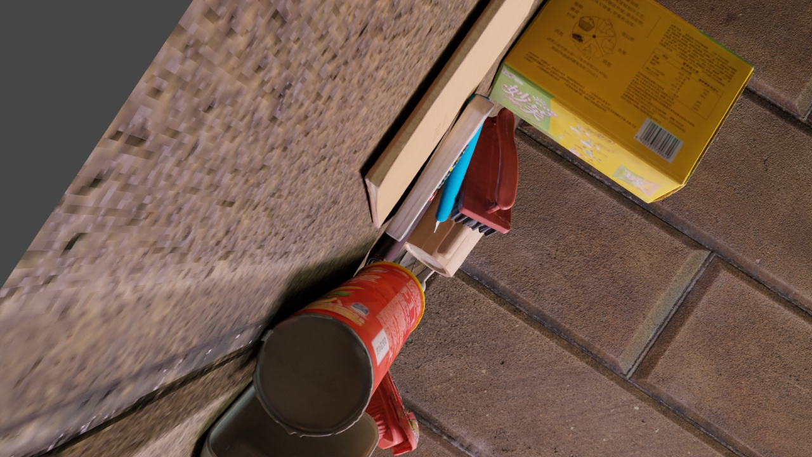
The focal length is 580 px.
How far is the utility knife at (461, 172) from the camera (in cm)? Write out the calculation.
Opposite edges: (470, 139), (435, 232)
True size across the line of sight ≈ 9.6 cm
Apparent size = √((470 − 435)² + (232 − 139)²) = 99 px
Distance from the camera = focal length × true size ÷ apparent size = 580 × 9.6 ÷ 99 = 56.2 cm
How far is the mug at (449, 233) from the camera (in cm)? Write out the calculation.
Opposite edges: (439, 191), (451, 276)
True size across the line of sight ≈ 10.6 cm
Apparent size = √((451 − 439)² + (276 − 191)²) = 86 px
Distance from the camera = focal length × true size ÷ apparent size = 580 × 10.6 ÷ 86 = 71.5 cm
